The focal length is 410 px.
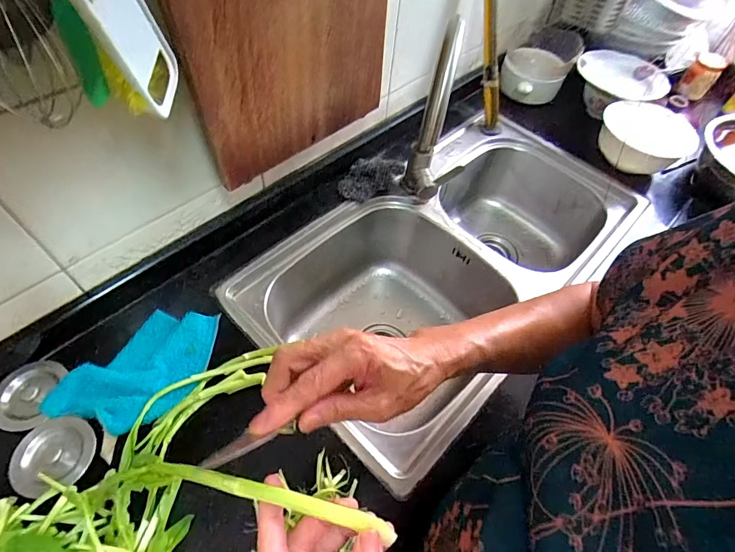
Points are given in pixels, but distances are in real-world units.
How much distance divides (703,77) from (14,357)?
5.187 ft

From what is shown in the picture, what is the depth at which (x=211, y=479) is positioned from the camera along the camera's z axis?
0.28m

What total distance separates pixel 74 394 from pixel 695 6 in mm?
1555

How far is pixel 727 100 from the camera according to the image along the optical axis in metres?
1.03

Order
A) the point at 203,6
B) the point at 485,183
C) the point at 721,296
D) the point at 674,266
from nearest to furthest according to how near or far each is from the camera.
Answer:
1. the point at 721,296
2. the point at 674,266
3. the point at 203,6
4. the point at 485,183

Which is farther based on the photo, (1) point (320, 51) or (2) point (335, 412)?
(1) point (320, 51)

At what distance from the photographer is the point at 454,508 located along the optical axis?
32.8cm

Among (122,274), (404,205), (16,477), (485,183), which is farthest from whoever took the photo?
(485,183)

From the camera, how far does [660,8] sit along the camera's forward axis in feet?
3.29

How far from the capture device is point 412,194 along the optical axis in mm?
817

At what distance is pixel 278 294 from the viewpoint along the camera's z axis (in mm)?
846

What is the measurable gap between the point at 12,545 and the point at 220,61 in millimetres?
535

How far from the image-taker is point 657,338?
22.1 cm

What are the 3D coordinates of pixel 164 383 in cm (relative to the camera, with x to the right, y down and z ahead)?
(-26.9, 14.3, 54.4)

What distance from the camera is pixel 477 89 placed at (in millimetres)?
1031

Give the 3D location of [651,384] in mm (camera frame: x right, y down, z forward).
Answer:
(147, 56, 212)

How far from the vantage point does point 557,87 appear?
100.7cm

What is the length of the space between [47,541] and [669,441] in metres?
0.55

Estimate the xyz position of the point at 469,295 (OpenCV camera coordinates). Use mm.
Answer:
(209, 40, 839)

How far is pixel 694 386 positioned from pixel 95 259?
63.6 cm

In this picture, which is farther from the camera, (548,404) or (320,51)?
(320,51)

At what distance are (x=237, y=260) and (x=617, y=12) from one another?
3.281ft
